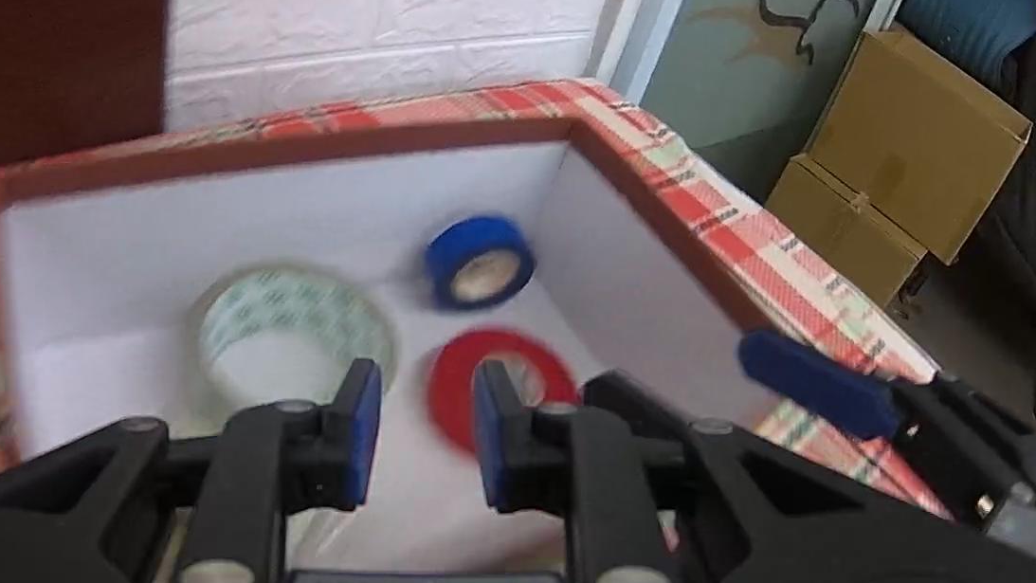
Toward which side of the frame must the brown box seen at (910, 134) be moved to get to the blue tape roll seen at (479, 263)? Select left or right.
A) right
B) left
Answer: B
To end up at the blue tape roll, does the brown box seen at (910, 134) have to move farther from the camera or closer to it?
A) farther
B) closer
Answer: B
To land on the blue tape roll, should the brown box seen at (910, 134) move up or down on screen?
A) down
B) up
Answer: A
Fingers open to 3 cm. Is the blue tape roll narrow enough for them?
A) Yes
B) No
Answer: B
